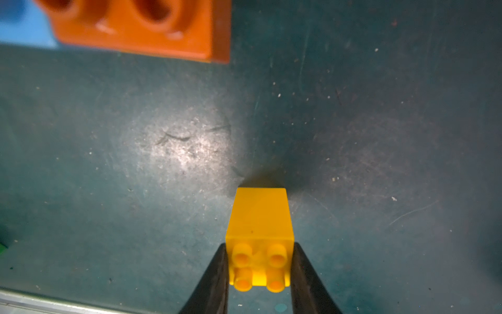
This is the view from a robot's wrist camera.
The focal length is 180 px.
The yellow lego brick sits 2.1 centimetres from the gripper's fingertips.
